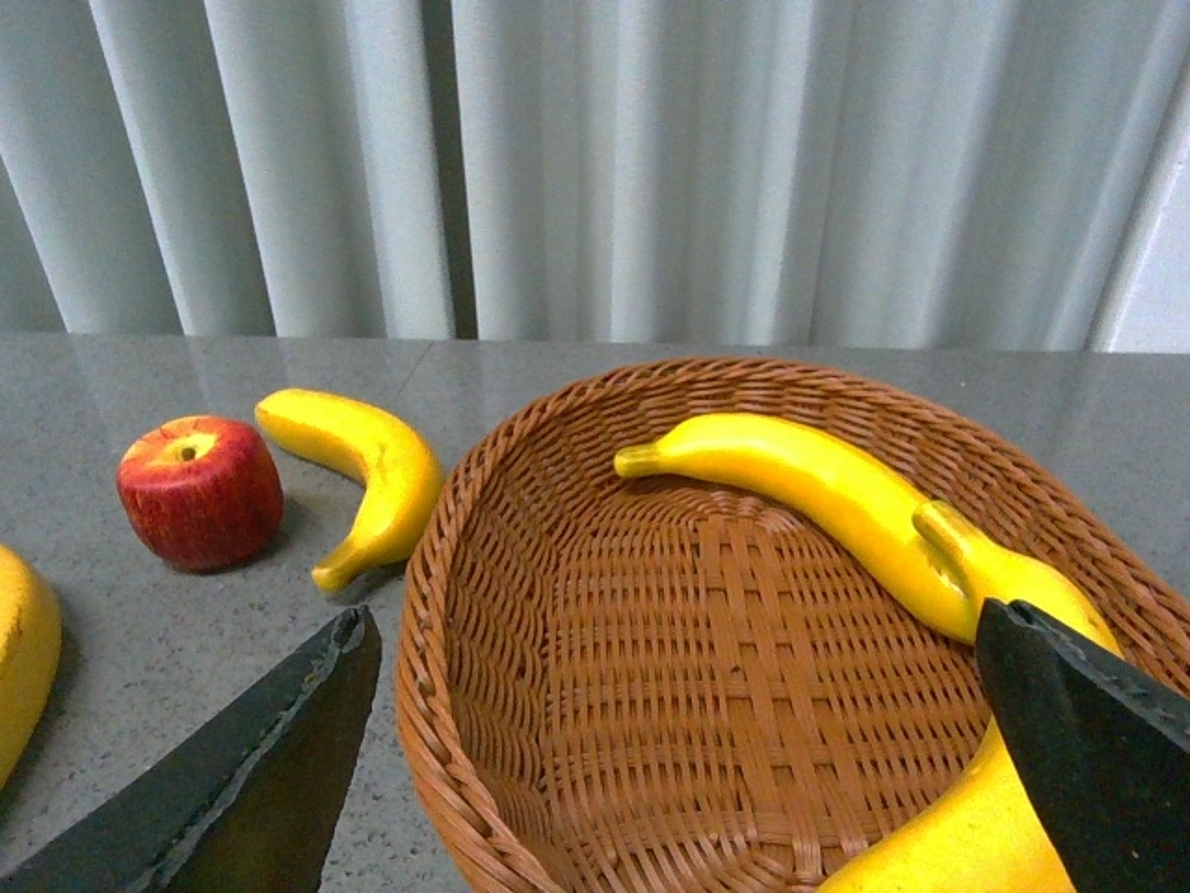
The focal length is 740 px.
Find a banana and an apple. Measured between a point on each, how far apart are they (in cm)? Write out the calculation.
Banana: at (337, 432), depth ≈ 40.9 cm
Apple: at (196, 482), depth ≈ 33.0 cm
Difference across the image ≈ 4.4 cm
Depth difference = 40.9 - 33.0 = 7.9 cm
Straight-line distance = √(difference across the image² + depth difference²) = √(4.4² + 7.9²) = 9.0 cm
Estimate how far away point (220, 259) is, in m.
0.62
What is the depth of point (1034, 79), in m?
0.54
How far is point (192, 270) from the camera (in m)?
0.61
